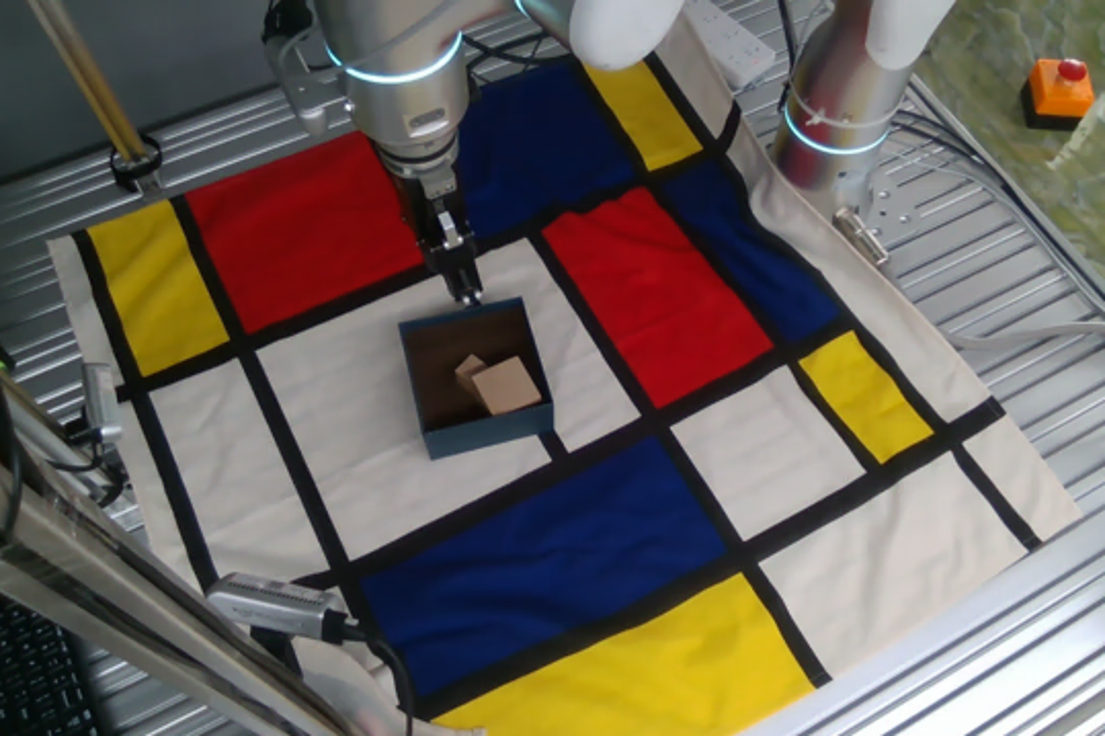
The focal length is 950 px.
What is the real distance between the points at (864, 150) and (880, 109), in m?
0.065
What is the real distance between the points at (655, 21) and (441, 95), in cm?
17.5
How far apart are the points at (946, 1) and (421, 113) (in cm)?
53.6
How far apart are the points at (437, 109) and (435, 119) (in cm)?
1.0
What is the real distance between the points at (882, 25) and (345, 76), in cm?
51.5
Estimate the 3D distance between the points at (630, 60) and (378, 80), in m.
0.188
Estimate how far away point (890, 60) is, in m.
0.958
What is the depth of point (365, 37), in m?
0.645
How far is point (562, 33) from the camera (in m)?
0.640
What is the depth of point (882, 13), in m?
0.890
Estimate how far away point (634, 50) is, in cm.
65.3
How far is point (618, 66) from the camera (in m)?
0.660
